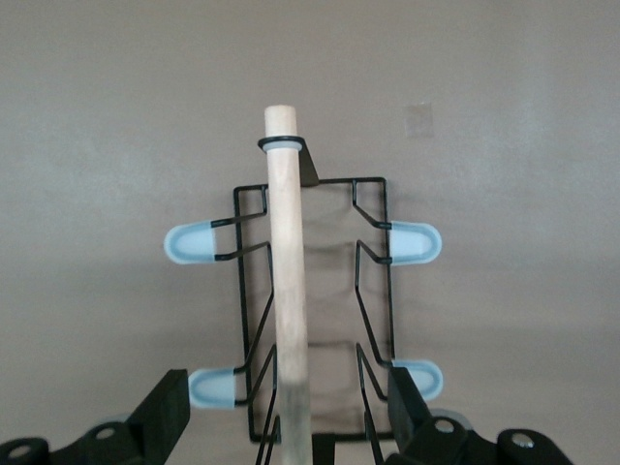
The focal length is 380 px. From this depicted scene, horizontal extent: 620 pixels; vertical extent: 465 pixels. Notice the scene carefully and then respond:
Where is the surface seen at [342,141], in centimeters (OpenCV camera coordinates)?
(2.5, -8.2, 32.4)

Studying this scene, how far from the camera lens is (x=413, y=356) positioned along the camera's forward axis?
0.327 meters

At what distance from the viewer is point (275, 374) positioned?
1.102 ft

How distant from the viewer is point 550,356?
31.9cm

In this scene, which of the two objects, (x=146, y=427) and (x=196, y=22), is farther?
(x=196, y=22)

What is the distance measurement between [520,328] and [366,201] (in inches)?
6.77

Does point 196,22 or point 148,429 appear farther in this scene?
point 196,22

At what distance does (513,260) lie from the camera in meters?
0.318

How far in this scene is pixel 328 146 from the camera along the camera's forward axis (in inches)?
12.79

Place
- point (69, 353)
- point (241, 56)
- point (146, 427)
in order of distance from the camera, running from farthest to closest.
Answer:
point (69, 353) → point (241, 56) → point (146, 427)

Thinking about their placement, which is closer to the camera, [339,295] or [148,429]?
[148,429]

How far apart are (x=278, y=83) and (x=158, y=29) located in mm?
119

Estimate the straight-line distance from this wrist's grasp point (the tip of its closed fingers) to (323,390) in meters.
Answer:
0.187

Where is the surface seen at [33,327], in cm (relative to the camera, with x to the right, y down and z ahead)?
(-26.3, 8.6, 35.0)

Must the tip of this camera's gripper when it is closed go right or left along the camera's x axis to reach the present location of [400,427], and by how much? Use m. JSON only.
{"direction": "right", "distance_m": 0.040}

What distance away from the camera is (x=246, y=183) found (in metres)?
0.331

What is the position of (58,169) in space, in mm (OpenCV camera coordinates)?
(-234, -62, 343)

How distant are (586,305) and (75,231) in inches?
18.00

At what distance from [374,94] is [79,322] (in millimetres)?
338

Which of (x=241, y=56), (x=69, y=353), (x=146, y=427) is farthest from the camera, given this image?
(x=69, y=353)

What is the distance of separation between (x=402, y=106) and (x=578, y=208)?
0.172 metres

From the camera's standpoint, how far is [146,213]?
33.9cm

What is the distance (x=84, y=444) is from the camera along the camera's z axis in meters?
0.103

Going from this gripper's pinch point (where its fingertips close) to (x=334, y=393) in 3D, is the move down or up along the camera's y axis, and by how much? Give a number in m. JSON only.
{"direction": "down", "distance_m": 0.078}

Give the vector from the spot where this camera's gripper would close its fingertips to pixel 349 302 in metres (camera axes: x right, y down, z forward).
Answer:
(0.042, -0.004, 0.165)

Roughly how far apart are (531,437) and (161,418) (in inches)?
4.42

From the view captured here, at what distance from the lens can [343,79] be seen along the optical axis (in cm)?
32.2
